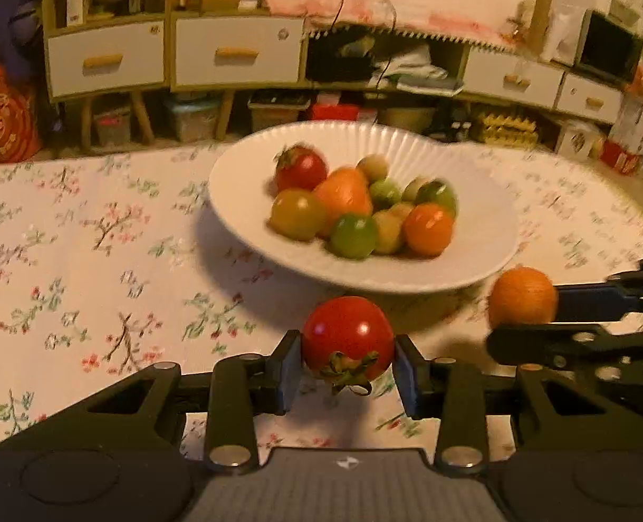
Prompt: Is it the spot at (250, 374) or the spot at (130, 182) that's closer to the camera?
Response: the spot at (250, 374)

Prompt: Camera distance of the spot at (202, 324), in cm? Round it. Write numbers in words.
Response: twenty centimetres

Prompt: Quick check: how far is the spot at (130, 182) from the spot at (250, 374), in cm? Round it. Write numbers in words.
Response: twenty-six centimetres

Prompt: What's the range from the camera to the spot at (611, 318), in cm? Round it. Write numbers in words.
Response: fourteen centimetres

